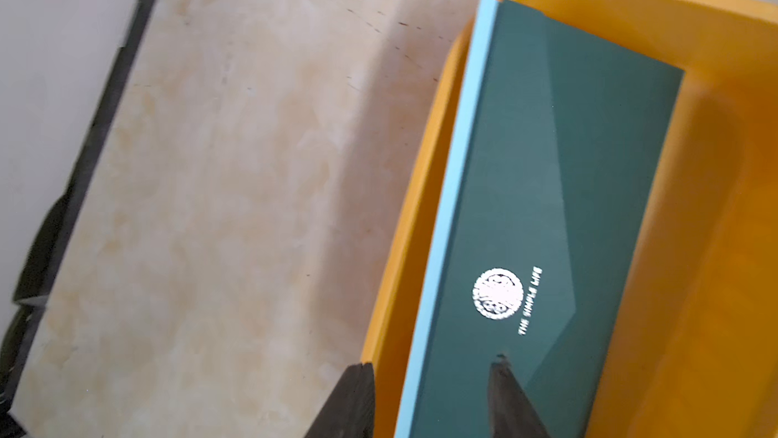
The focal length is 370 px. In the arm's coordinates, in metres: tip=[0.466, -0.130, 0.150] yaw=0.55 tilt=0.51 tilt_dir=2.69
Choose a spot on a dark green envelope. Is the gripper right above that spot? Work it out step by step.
Dark green envelope: pixel (547, 179)
Going straight down, the gripper lands at: (463, 299)
Gap right in the picture ≈ 0.033 m
Gap up in the picture ≈ 0.047 m
Picture right, in the arm's axes = (cos(yaw), sin(yaw)) = (cos(0.55), sin(0.55)) = (0.853, 0.523)
Picture up, in the arm's axes = (-sin(yaw), cos(yaw)) = (-0.523, 0.853)
Move = gap right · picture right + gap up · picture up = 0.033 · (0.853, 0.523) + 0.047 · (-0.523, 0.853) = (0.004, 0.057) m
Goal = tip + move = (0.466, -0.130) + (0.004, 0.057) = (0.470, -0.073) m
Length of the move = √(0.004² + 0.057²) = 0.057 m
Lined up (within 0.02 m)? 0.057 ≥ 0.02, so no
